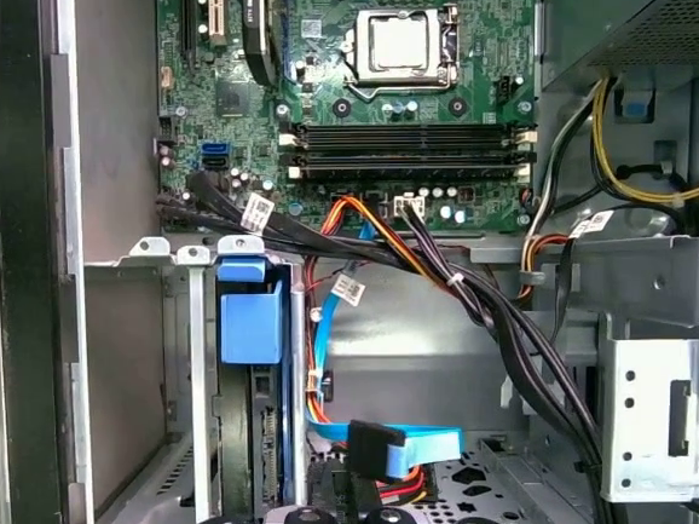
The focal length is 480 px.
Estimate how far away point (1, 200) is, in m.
0.16
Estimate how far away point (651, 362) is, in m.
0.17
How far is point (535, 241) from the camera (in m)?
0.29
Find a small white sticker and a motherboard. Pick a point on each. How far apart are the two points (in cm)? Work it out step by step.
Small white sticker: at (348, 288), depth ≈ 27.9 cm
Motherboard: at (391, 102), depth ≈ 30.8 cm
Offset in the image plane ≈ 12.4 cm
Depth offset = 30.8 - 27.9 = 2.9 cm
Distance = √(offset in the image plane² + depth offset²) = √(12.4² + 2.9²) = 12.7 cm
